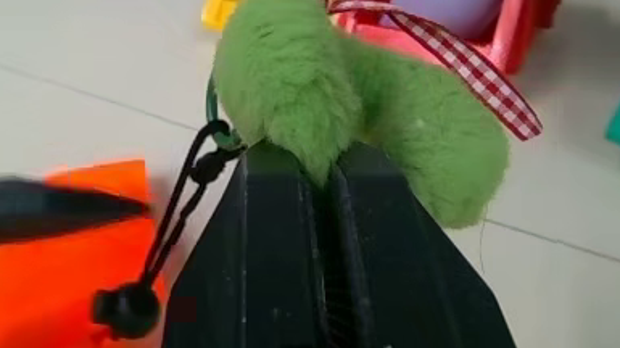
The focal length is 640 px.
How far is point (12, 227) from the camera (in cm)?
19.5
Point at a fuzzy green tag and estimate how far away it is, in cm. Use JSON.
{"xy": [353, 97], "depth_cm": 9.8}
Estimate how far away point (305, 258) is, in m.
0.07
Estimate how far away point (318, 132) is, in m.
0.09
